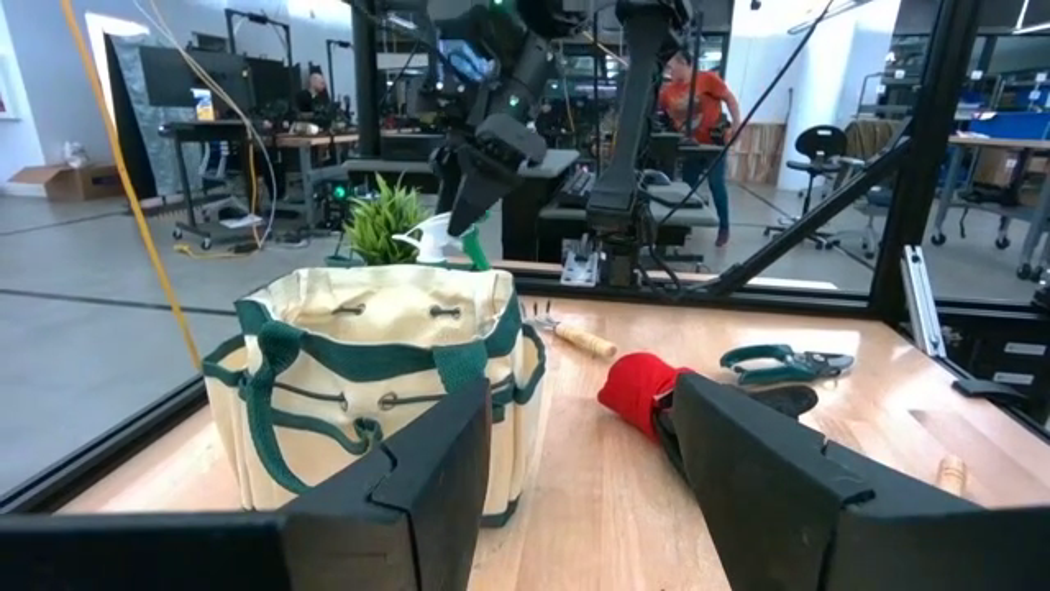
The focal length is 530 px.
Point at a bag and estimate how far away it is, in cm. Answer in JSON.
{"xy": [348, 370], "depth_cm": 25.5}
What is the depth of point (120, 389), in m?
2.153
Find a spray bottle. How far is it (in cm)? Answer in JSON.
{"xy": [435, 237], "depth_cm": 48.0}
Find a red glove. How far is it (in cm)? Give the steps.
Position in the image: (640, 383)
Edge pixels: (625, 421), (655, 357)
Size in pixels = sqrt((655 - 625)^2 + (421 - 357)^2) = 71 px
Actual size: about 5.9 cm
Distance = focal length * actual size / size in pixels = 530 * 5.9 / 71 = 44.0 cm
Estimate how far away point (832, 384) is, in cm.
53.0
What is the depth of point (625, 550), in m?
0.320
